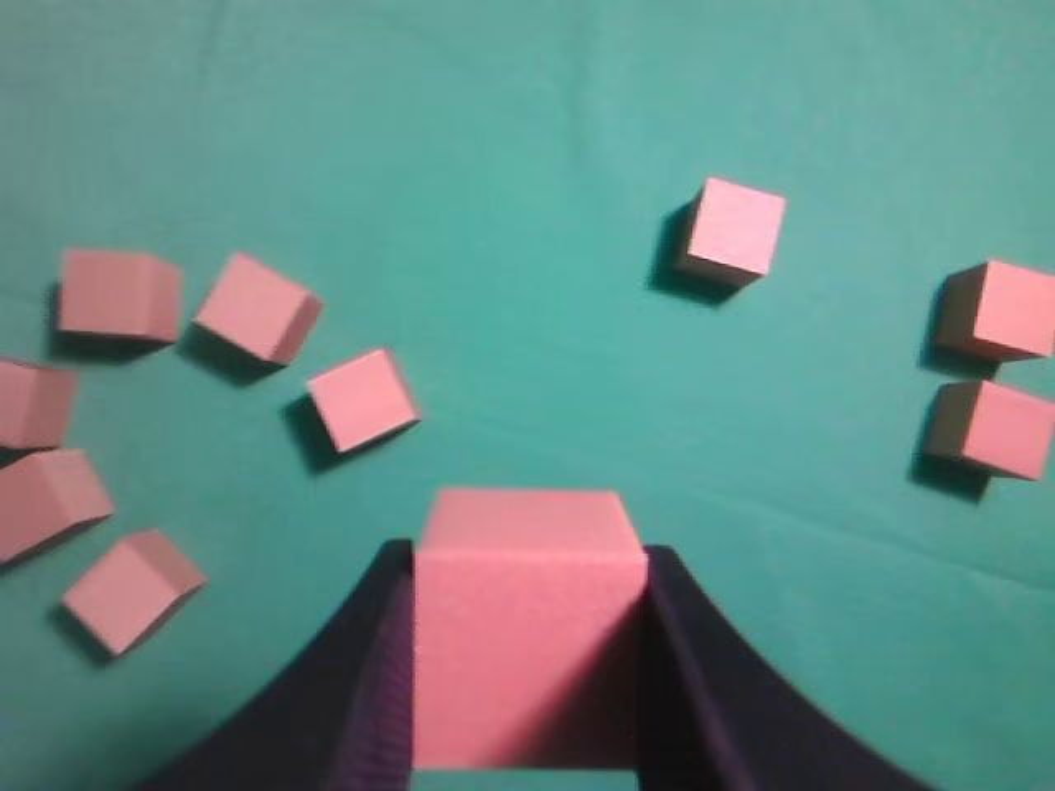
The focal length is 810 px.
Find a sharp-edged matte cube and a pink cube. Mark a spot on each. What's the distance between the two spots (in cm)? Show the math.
Sharp-edged matte cube: pixel (53, 493), depth ≈ 29.1 cm
Pink cube: pixel (137, 585), depth ≈ 29.0 cm
Offset across the image ≈ 4.5 cm
Depth offset = 29.1 - 29.0 = 0.1 cm
Straight-line distance = sqrt(offset across the image^2 + depth offset^2) = sqrt(4.5^2 + 0.1^2) = 4.5 cm
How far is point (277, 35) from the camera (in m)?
0.33
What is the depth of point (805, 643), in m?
0.32
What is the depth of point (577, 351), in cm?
32.7
